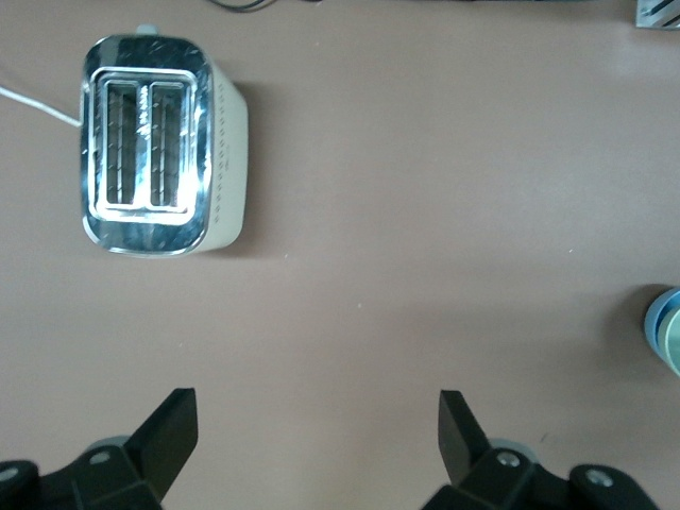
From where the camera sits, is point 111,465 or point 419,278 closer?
point 111,465

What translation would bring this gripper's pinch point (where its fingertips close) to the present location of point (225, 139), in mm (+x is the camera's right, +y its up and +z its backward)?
(-139, 214, -357)

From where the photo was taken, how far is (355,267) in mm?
656

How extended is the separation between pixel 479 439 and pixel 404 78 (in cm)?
61.7

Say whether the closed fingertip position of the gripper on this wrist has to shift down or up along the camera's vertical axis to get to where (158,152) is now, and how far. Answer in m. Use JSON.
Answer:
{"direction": "up", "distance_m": 0.194}

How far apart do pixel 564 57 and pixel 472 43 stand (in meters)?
0.143

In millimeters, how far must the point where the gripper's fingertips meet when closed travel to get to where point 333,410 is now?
543

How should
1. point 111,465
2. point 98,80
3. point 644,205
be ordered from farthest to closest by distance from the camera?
1. point 644,205
2. point 98,80
3. point 111,465

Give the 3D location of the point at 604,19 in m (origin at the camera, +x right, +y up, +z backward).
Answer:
(0.395, 0.364, -0.620)

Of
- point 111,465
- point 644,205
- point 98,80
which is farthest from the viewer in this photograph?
point 644,205

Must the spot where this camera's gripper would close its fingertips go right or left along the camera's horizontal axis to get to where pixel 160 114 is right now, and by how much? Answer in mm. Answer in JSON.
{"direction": "left", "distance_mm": 214}

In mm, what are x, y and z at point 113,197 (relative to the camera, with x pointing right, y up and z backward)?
(-281, 76, -500)

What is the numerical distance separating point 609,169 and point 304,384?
59.0cm

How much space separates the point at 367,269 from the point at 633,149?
0.453 meters

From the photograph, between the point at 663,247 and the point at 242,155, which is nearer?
the point at 242,155

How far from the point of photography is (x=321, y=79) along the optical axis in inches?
25.07

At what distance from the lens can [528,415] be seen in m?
0.667

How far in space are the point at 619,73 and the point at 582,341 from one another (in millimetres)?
419

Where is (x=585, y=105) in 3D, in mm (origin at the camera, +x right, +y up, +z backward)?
(374, 237, -629)

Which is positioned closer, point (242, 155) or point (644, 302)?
point (242, 155)

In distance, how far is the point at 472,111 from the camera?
24.98 inches

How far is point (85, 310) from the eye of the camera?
26.51 inches

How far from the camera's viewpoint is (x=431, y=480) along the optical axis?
678 mm

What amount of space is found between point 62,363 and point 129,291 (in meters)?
0.170

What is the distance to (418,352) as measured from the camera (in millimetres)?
664

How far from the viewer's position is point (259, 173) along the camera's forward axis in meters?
0.650

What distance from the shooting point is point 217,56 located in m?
0.638
